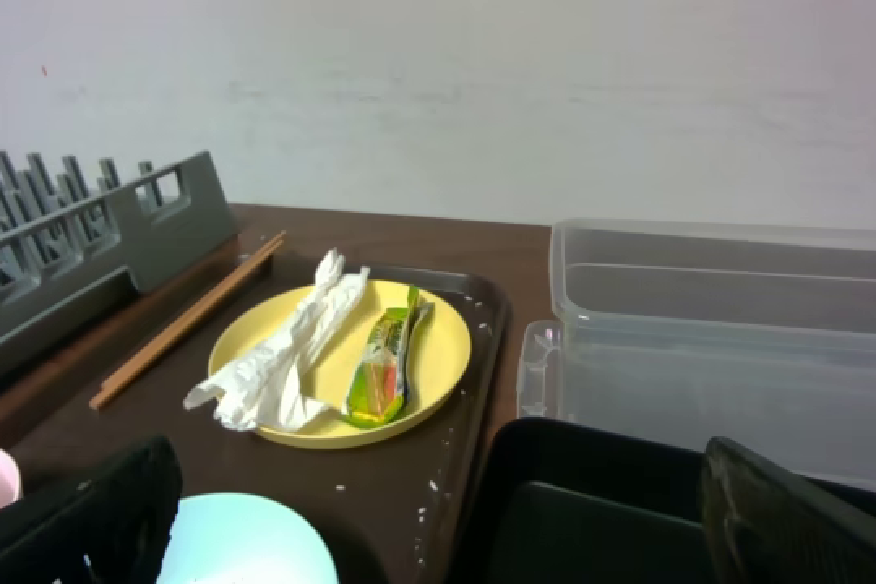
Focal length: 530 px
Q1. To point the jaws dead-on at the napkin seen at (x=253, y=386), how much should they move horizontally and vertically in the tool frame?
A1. 11 centimeters to the left / 11 centimeters down

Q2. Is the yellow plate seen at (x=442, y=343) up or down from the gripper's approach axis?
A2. down

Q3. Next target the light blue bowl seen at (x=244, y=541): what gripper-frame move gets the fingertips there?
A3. 8 centimeters to the left / 13 centimeters down / 9 centimeters forward

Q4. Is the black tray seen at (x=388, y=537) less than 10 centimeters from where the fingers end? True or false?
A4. false

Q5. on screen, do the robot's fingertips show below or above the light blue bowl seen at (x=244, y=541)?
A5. above

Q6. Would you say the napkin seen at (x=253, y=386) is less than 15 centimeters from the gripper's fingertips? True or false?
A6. false

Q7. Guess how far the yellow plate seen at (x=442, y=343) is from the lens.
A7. ~39 centimeters

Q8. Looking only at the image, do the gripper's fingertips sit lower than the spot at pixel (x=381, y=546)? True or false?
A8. false

